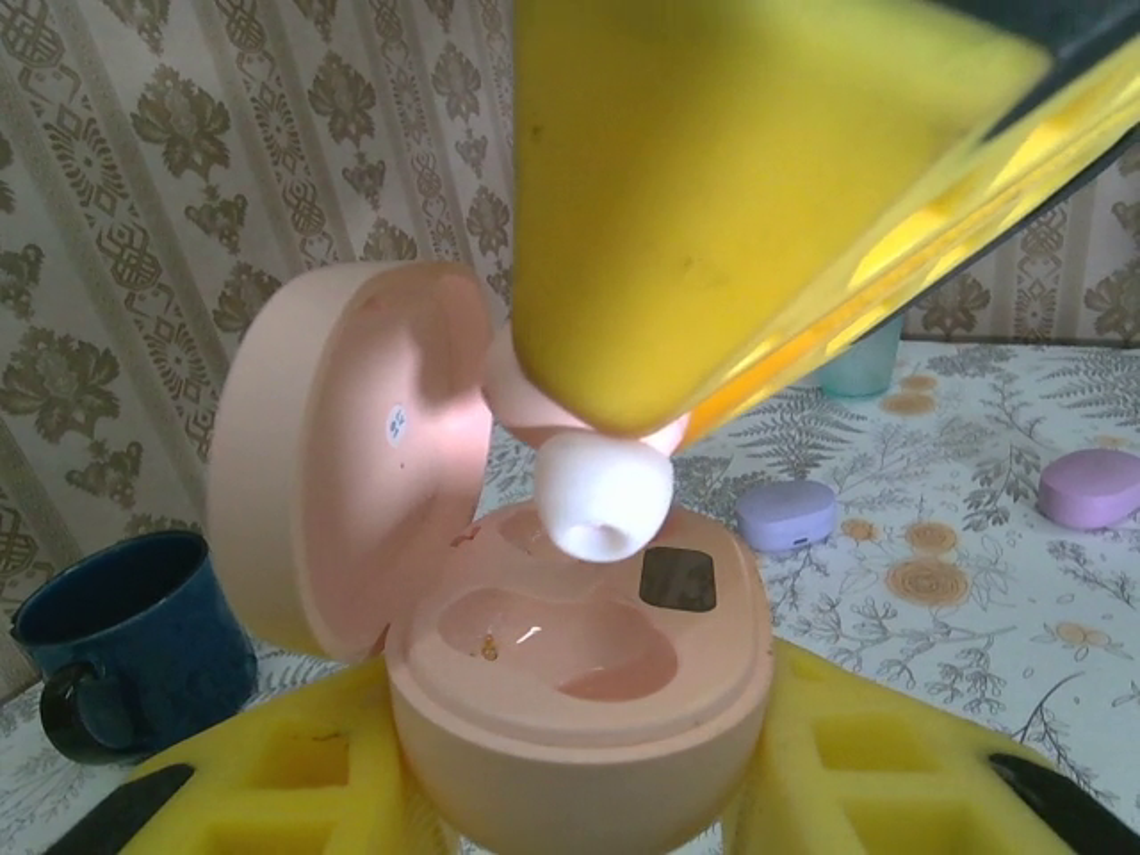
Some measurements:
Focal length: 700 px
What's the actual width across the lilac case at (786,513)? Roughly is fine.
about 6 cm
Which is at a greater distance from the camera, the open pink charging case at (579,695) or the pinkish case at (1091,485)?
the pinkish case
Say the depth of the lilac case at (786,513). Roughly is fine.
about 40 cm
